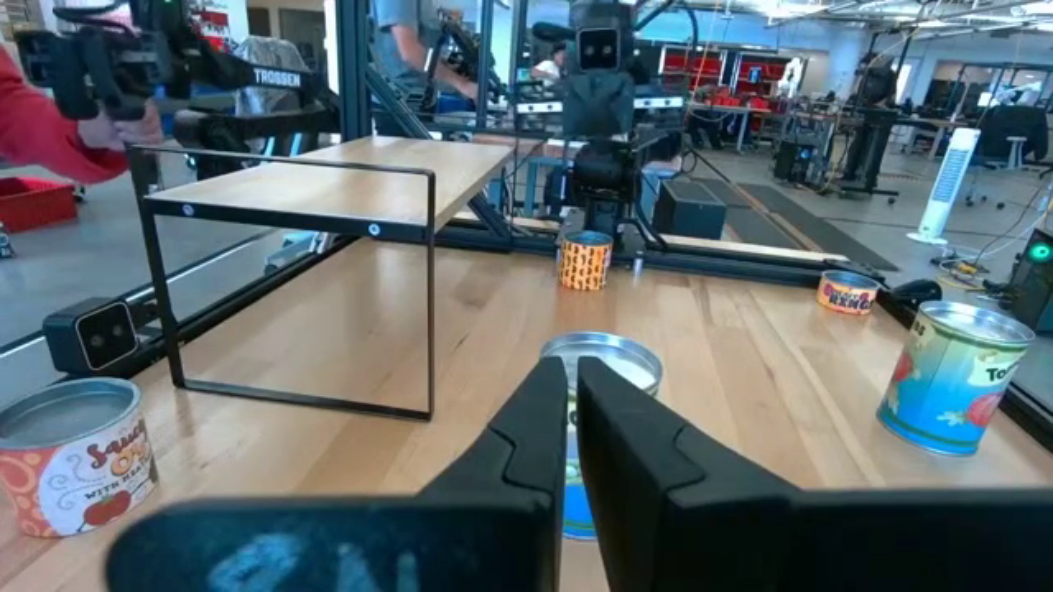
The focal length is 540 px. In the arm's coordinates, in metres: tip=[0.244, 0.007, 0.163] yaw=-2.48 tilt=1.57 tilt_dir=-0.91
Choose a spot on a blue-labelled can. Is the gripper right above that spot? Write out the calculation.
Blue-labelled can: at (966, 344)
Going straight down, the gripper lands: below the picture
Offset right in the picture ≈ 0.303 m
Offset up in the picture ≈ 0.236 m
Picture right, in the arm's axes = (cos(yaw), sin(yaw)) = (cos(-2.48), sin(-2.48)) = (-0.789, -0.614)
Picture up, in the arm's axes = (-sin(yaw), cos(yaw)) = (0.614, -0.789)
Move = offset right · picture right + offset up · picture up = 0.303 · (-0.789, -0.614) + 0.236 · (0.614, -0.789) = (-0.094, -0.372) m
New position = tip + move = (0.244, 0.007) + (-0.094, -0.372) = (0.150, -0.365) m
Length of the move = √((-0.094)² + (-0.372)²) = 0.384 m
Lined up (within 0.02 m)? 0.384 ≥ 0.02, so no
